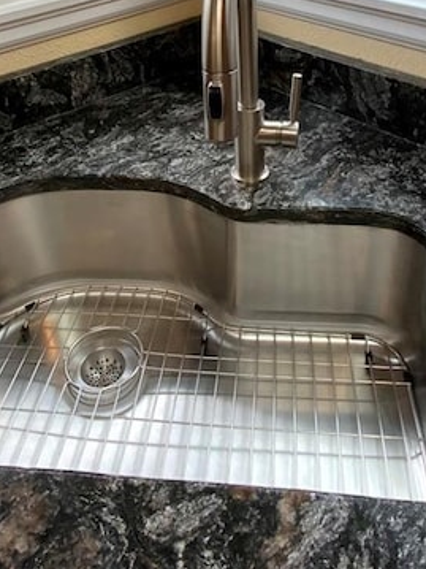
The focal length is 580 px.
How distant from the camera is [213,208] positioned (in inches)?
33.4

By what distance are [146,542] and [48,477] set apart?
0.11 metres

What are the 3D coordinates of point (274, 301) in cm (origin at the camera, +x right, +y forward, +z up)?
(9, 93, -2)

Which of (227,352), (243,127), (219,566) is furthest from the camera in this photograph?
(227,352)

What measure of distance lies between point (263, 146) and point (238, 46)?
0.58 feet

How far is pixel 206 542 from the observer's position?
20.3 inches

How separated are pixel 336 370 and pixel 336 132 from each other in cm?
37

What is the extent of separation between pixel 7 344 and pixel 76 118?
403 mm

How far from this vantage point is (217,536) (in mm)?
518

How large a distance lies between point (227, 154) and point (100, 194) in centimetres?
21

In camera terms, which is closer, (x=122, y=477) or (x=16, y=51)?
(x=122, y=477)

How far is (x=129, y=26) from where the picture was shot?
3.27 feet

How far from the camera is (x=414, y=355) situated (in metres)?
0.86

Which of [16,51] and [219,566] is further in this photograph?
[16,51]

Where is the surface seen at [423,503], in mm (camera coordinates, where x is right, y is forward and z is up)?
(166, 520, -162)

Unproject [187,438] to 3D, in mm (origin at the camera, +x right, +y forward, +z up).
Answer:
(-35, 838, -188)

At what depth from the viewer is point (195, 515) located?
53 cm

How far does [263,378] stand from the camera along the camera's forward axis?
0.89 metres

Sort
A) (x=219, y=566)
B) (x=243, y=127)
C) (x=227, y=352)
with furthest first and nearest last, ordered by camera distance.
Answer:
1. (x=227, y=352)
2. (x=243, y=127)
3. (x=219, y=566)

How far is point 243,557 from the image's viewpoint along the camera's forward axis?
51 centimetres

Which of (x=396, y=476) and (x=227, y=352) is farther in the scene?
(x=227, y=352)

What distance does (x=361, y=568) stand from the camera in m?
0.50

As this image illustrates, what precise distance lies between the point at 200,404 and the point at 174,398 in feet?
0.12
